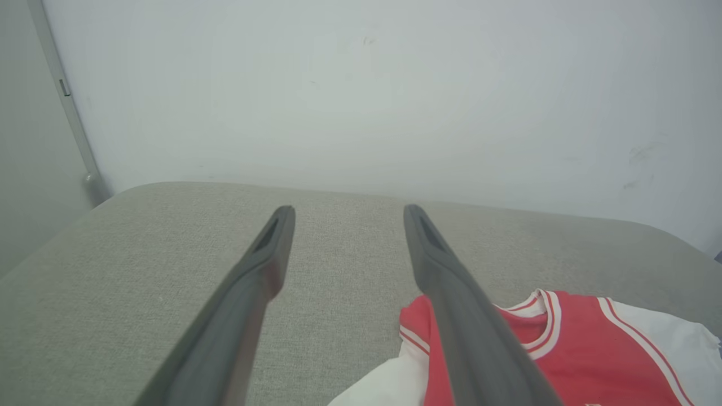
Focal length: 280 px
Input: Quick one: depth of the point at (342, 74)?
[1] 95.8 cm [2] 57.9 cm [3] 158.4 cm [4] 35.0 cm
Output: 2
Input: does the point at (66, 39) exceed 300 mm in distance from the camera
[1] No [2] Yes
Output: 2
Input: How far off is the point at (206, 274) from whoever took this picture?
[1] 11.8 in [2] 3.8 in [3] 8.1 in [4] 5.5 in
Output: 1
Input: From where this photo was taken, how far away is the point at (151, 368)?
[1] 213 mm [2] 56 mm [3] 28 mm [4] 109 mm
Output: 1
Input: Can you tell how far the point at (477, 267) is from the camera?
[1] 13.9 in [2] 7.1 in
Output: 1
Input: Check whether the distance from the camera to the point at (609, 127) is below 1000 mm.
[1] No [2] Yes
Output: 2
